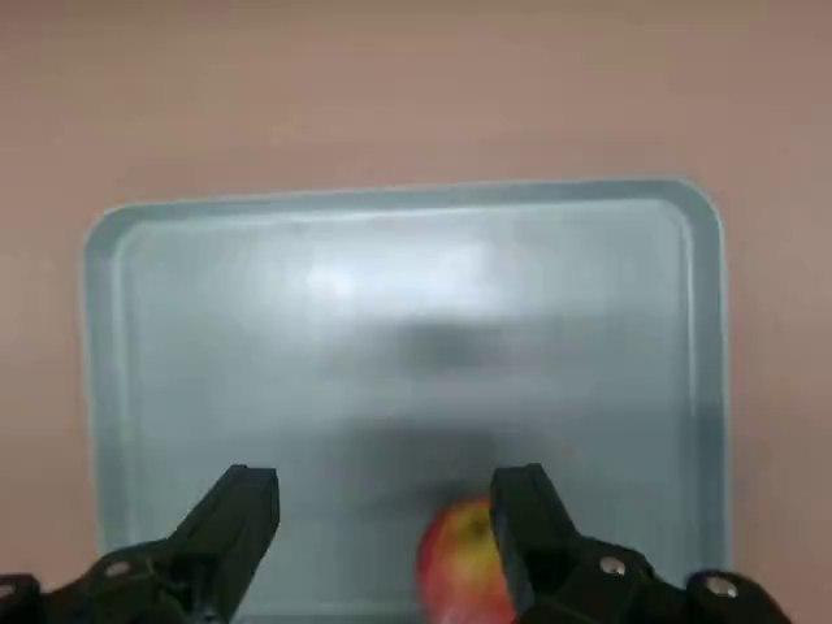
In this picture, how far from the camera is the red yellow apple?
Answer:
about 0.236 m
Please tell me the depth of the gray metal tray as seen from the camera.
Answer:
about 0.286 m
